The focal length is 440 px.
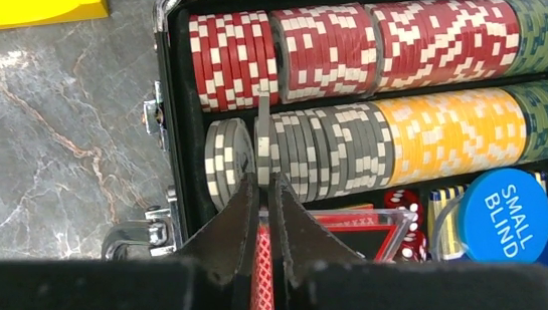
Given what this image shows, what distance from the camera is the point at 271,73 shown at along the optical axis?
16.6 centimetres

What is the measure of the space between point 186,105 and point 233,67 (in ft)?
0.077

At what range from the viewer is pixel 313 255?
0.263 feet

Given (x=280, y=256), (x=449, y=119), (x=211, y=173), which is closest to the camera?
(x=280, y=256)

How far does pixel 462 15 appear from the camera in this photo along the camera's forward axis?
7.31 inches

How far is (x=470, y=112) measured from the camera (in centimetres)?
19.0

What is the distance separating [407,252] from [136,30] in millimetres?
162

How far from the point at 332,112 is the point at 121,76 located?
0.319 feet

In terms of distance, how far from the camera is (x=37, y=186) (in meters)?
0.191

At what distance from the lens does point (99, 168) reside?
7.74 inches

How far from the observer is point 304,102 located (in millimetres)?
190

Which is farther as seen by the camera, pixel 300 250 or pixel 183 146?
pixel 183 146

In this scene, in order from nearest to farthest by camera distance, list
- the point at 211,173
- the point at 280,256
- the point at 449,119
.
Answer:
the point at 280,256 → the point at 211,173 → the point at 449,119

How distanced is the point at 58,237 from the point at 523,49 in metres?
0.226

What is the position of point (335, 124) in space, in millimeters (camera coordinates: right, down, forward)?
(25, -12, 177)

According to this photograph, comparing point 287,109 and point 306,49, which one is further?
point 287,109

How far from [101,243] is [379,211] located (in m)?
0.126

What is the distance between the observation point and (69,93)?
0.191 metres

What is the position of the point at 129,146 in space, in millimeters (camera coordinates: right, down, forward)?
(-67, -4, 199)

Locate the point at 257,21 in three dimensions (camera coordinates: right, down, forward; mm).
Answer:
(-6, -52, 167)

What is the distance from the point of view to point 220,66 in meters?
0.160

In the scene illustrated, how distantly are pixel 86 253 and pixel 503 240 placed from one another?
0.192 metres

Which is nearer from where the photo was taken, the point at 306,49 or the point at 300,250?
the point at 300,250
